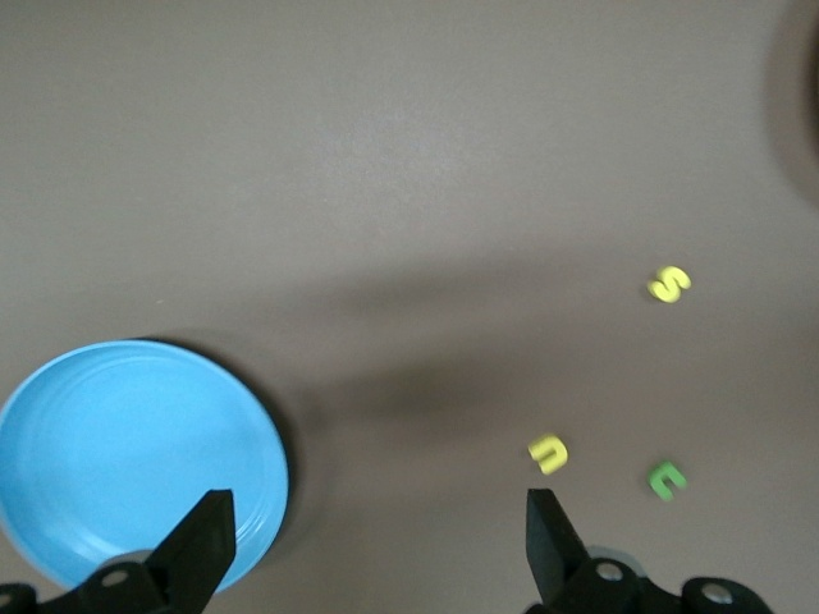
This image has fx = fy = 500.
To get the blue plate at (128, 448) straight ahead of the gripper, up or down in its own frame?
It's down.

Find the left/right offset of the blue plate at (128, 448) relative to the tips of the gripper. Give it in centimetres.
Close to 19.4 cm to the left.

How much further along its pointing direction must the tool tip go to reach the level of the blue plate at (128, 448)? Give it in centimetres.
Still 18.3 cm.

